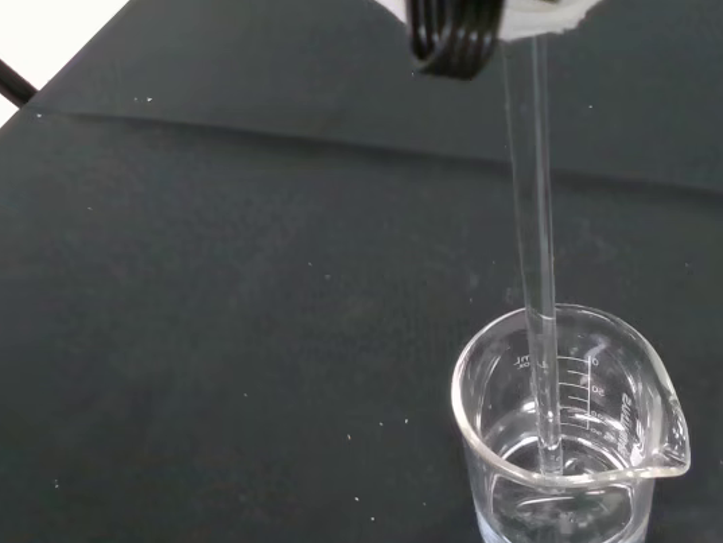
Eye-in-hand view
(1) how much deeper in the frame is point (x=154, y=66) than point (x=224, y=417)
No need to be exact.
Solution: Approx. 21 cm
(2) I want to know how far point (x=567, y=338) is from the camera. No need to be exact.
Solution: Approx. 29 cm
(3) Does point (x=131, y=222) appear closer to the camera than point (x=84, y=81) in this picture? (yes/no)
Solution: Yes
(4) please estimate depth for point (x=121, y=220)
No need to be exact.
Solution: Approx. 50 cm
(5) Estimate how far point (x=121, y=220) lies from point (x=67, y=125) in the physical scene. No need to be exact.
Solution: Approx. 12 cm
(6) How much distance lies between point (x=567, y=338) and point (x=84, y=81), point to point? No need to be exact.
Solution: Approx. 45 cm
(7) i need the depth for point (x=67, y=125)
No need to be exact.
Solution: Approx. 57 cm
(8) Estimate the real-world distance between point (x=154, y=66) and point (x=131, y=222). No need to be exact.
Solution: Approx. 16 cm
